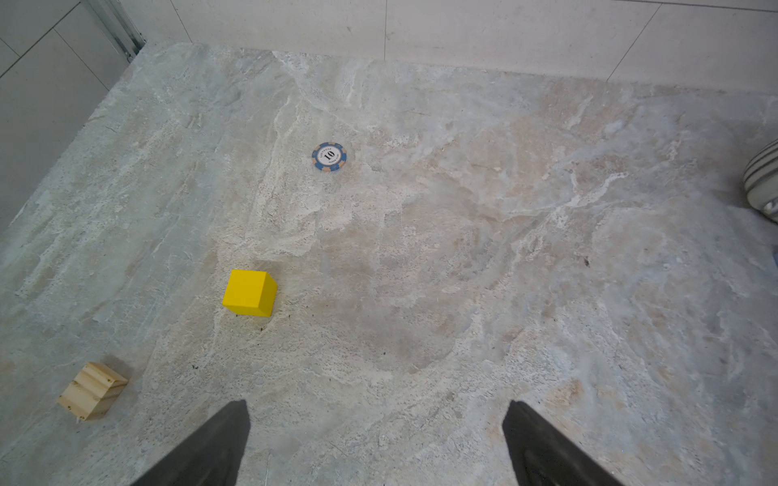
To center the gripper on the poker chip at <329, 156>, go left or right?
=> Looks like left.
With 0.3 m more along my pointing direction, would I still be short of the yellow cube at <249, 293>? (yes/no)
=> no
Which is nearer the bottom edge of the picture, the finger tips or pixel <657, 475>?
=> Pixel <657, 475> is nearer the bottom of the picture than the finger tips.
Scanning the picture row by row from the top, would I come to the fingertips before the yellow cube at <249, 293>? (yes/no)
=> No.
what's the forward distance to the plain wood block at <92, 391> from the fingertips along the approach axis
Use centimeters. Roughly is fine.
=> Estimated 9 cm.
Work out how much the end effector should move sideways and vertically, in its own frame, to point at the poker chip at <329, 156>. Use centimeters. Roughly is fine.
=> The sideways and vertical offset from the gripper's axis to the poker chip at <329, 156> is 5 cm to the left and 5 cm up.
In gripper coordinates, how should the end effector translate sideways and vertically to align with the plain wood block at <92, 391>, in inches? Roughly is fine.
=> Move the gripper 9 in to the left and 4 in down.
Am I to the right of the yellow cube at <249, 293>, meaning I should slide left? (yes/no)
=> yes
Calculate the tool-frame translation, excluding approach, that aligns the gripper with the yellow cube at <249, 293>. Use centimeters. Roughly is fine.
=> The in-plane displacement from the gripper axis to the yellow cube at <249, 293> amounts to 10 cm to the left and 4 cm down.
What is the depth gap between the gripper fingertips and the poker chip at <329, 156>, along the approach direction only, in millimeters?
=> Approximately 275 mm.
